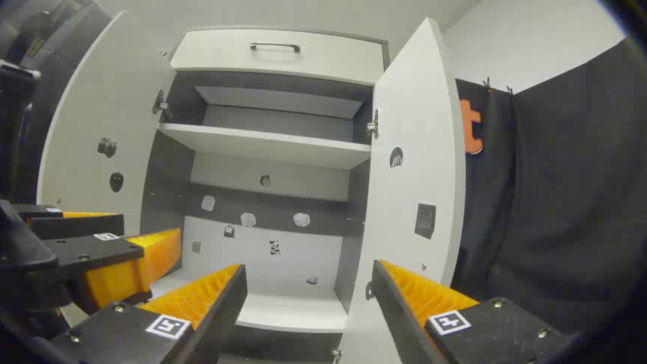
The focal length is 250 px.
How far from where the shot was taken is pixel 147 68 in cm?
34.7

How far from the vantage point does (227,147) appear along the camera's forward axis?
0.576 metres

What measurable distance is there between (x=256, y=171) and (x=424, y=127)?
522mm

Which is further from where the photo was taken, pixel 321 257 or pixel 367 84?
pixel 321 257

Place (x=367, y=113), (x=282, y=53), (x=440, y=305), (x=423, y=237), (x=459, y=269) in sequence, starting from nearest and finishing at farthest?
(x=440, y=305), (x=423, y=237), (x=282, y=53), (x=367, y=113), (x=459, y=269)

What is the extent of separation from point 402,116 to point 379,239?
237mm

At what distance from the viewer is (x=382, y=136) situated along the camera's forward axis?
45.4cm

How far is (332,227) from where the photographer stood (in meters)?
0.704

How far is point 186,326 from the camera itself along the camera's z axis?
0.220 feet

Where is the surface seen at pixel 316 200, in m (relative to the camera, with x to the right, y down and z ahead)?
(-0.020, 0.061, 0.707)

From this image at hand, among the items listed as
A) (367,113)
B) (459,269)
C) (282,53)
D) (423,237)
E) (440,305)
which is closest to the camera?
(440,305)

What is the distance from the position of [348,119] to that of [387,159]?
15.20 inches

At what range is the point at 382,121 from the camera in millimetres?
455

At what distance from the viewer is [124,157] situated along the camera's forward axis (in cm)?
35.1

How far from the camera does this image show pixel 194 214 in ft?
2.135

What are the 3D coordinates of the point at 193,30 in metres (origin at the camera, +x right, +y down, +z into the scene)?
(-0.329, -0.436, 0.439)

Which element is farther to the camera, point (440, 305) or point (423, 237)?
point (423, 237)

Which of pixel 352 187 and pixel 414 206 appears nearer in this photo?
pixel 414 206

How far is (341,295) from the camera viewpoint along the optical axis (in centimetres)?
61.2

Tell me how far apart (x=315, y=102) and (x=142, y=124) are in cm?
45.5

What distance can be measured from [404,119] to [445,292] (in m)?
0.317

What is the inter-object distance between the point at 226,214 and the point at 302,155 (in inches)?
11.91

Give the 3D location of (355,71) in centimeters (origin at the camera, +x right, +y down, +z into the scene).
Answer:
(7.7, -27.9, 49.0)
